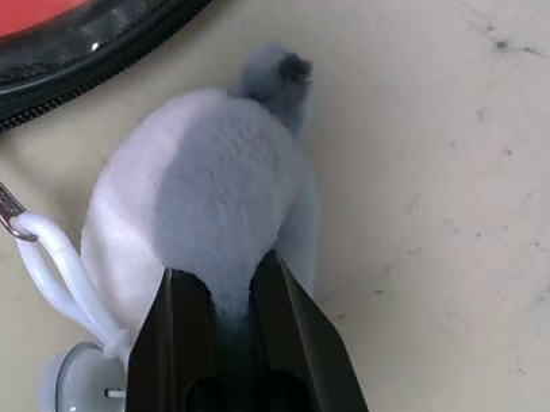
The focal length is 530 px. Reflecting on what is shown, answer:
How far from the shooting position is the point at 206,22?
169 mm

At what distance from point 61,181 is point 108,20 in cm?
5.2

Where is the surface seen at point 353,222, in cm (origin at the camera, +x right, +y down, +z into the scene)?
(2.8, 0.6, 19.9)

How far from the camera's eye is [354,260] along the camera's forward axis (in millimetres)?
203

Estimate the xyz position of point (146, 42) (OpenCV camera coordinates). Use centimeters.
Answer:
(-3.9, -4.9, 15.8)

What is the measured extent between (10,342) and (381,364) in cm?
14.2

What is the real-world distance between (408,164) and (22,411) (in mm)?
160

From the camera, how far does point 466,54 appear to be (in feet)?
0.640

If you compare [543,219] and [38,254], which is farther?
[543,219]

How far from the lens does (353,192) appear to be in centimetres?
19.7

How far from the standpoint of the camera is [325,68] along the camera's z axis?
0.182 m

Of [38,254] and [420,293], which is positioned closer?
[38,254]

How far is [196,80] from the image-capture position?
0.172 metres

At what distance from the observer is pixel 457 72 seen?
0.196 m

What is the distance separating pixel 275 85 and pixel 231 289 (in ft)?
0.270

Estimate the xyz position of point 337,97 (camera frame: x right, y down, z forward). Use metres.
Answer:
(0.021, -0.037, 0.186)

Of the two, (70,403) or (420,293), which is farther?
(420,293)

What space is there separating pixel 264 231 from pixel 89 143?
7.7 centimetres

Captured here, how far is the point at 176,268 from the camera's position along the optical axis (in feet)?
0.370

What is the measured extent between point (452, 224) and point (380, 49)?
7.3 centimetres

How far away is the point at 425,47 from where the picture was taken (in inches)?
7.49
